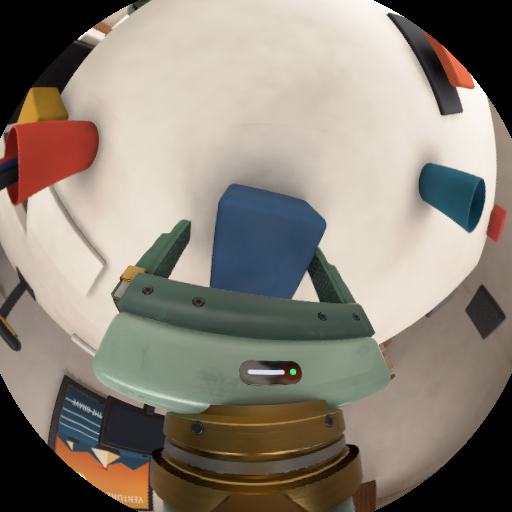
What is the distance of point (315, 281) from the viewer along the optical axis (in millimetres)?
134

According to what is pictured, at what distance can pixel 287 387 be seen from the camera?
3.8cm

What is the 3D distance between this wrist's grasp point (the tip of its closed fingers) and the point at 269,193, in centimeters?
4.6

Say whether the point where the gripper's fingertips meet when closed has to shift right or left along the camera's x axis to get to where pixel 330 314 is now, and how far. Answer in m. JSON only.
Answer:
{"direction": "right", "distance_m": 0.037}

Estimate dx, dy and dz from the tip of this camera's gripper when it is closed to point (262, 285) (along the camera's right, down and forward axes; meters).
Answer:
(0.010, 0.038, -0.009)

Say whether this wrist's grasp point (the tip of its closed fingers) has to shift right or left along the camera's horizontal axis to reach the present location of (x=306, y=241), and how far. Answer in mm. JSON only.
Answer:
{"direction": "right", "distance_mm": 41}

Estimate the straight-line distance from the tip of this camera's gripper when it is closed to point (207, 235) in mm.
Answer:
58

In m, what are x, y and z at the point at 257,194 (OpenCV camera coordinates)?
(0.001, -0.048, 0.126)

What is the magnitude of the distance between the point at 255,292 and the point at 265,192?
3.46 inches

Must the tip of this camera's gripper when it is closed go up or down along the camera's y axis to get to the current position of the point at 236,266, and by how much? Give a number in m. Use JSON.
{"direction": "down", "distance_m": 0.021}

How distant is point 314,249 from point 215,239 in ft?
0.244

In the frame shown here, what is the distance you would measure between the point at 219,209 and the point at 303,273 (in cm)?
8.4

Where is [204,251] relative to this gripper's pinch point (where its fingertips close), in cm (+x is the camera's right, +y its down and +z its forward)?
(-5.6, 0.8, 4.0)

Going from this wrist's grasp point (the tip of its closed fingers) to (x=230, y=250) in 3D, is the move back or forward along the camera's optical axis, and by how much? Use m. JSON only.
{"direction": "back", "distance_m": 0.030}

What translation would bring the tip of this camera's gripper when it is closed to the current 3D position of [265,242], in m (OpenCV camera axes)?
(0.011, 0.003, -0.033)

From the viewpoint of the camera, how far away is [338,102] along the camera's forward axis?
0.101 metres

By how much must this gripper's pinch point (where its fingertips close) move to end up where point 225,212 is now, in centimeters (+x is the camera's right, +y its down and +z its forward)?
(-1.5, -1.5, -4.6)

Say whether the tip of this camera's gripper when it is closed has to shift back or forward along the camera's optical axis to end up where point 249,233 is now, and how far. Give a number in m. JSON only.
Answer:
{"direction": "back", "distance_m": 0.037}

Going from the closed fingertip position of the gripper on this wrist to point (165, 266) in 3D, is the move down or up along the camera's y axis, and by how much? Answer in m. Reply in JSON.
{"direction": "down", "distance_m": 0.019}

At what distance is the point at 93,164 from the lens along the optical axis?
116 millimetres
